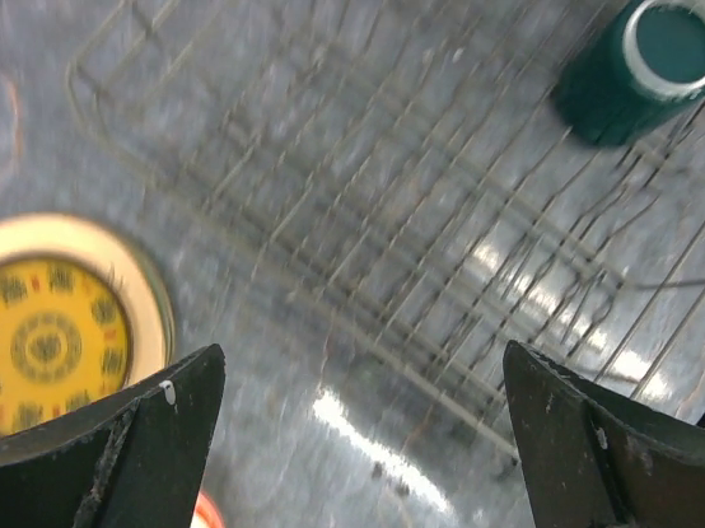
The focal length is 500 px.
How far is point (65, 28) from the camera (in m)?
0.427
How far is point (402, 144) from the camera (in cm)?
42.4
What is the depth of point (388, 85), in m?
0.426
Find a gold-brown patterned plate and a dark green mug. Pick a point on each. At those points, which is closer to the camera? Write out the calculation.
Gold-brown patterned plate: at (62, 311), depth ≈ 38.7 cm
Dark green mug: at (657, 60), depth ≈ 33.3 cm
Compare the depths: 33.3 < 38.7
Answer: dark green mug
